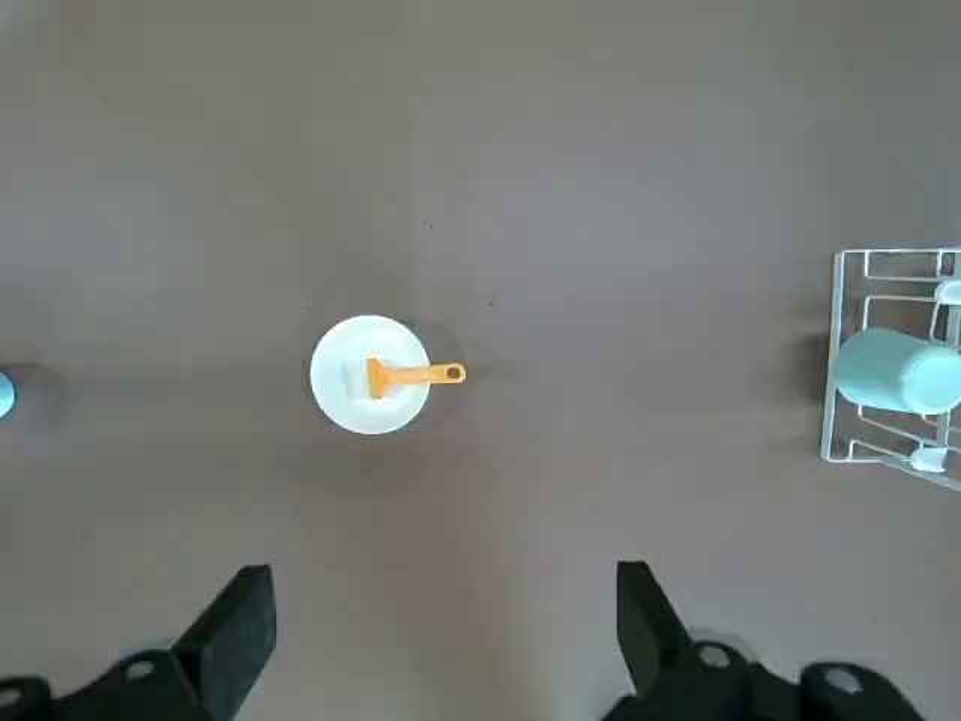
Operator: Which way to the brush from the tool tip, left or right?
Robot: Left
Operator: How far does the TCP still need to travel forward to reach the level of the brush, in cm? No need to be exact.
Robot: 43cm
